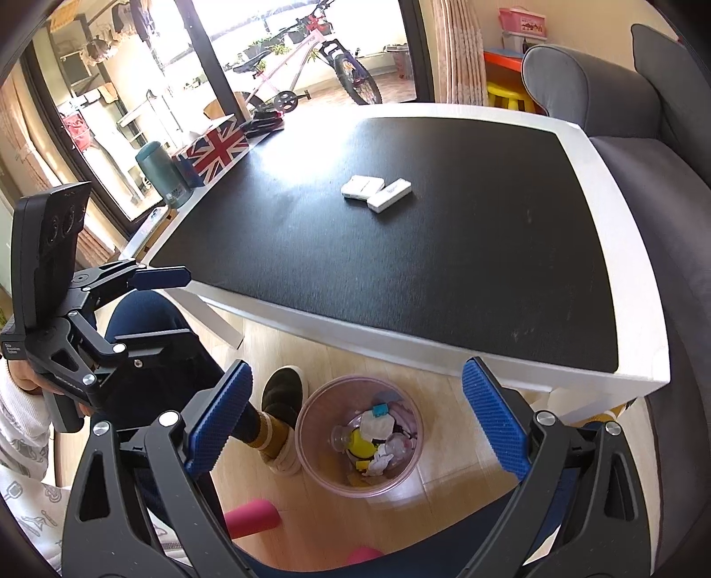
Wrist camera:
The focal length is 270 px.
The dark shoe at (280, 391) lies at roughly 61.8 cm from the camera.
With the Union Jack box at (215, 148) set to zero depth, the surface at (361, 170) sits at -12.1 cm.
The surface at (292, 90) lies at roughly 135.9 cm from the camera.
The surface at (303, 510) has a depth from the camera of 47.7 cm.
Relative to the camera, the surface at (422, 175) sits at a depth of 32.6 cm.
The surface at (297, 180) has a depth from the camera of 39.1 cm.
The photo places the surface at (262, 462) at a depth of 56.6 cm.
